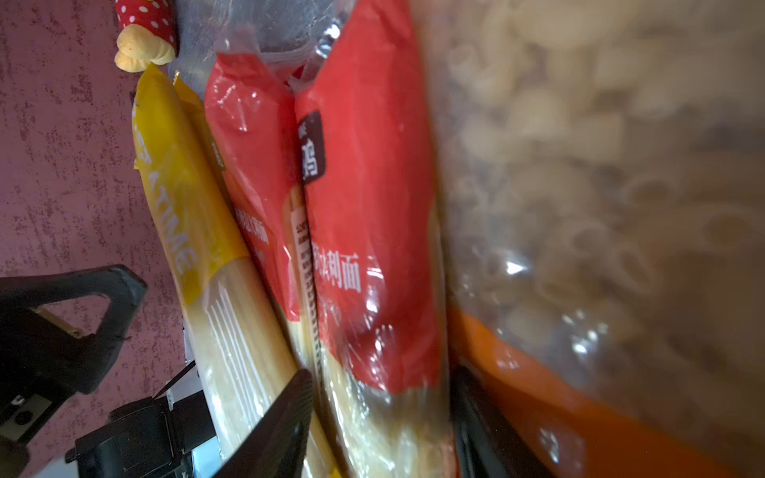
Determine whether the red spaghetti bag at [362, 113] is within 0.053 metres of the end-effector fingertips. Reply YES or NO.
NO
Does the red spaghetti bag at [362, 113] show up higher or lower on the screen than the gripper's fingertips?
higher
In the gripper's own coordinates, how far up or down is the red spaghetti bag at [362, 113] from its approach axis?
up: 0.081 metres
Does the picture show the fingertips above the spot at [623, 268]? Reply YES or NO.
NO
